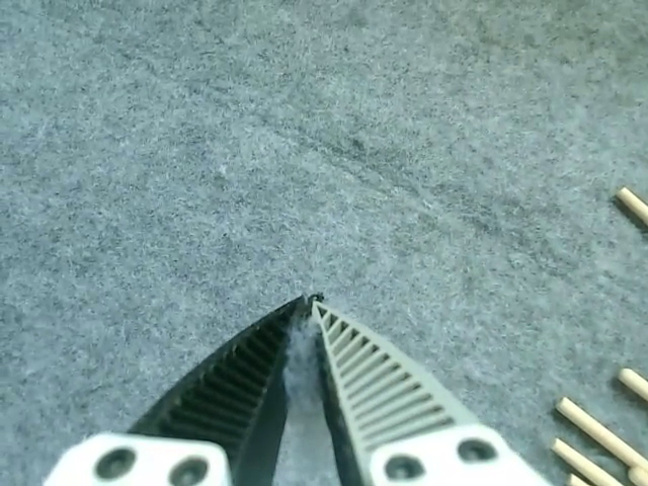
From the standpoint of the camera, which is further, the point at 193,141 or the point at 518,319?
the point at 193,141

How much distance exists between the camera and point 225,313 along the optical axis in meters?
0.18

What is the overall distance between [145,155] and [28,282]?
2.83 inches

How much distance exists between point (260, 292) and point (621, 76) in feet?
0.60

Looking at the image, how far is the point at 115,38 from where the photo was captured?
0.22 m

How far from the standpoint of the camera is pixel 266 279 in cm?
18.6

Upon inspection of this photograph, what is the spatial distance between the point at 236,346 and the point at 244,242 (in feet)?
0.28

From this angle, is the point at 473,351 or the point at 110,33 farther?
the point at 110,33

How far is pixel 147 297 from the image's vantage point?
187 mm

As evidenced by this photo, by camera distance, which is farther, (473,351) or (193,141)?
(193,141)

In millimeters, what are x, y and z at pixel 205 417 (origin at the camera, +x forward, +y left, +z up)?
(87, 22, -33)

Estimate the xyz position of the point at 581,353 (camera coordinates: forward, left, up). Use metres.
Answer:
(0.172, -0.097, -0.042)

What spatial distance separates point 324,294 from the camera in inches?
7.21

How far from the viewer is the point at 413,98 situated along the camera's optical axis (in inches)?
7.98

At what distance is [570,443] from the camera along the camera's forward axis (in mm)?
165

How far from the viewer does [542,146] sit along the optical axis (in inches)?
7.61

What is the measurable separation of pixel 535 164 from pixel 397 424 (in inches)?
5.75

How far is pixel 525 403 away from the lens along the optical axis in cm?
16.9

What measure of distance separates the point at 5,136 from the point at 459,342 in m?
0.22

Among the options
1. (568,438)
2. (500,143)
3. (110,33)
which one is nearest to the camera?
(568,438)

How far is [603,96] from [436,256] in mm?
103

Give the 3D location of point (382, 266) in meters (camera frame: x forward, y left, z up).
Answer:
(0.184, -0.024, -0.010)

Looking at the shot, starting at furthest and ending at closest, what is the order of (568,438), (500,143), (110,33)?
(110,33) > (500,143) > (568,438)
